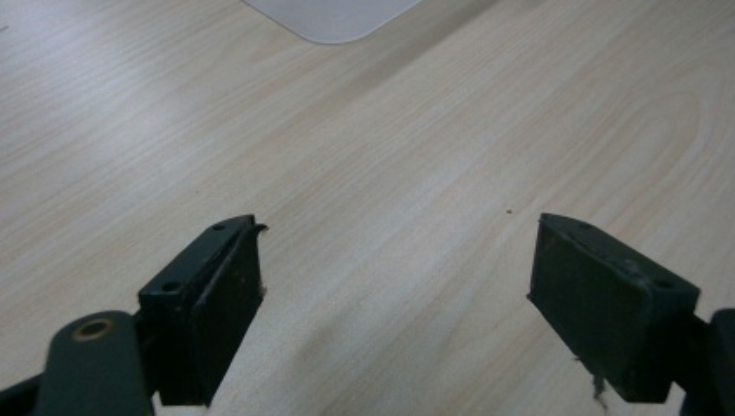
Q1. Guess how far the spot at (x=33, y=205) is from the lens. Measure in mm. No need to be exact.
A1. 169 millimeters

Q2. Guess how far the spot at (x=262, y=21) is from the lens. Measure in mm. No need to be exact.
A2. 233 millimeters

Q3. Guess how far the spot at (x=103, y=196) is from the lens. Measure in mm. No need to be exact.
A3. 169 millimeters

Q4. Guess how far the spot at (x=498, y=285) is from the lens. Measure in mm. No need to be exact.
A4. 137 millimeters

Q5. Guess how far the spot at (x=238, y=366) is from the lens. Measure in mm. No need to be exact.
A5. 128 millimeters

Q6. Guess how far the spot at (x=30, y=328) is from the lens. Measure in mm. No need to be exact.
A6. 139 millimeters

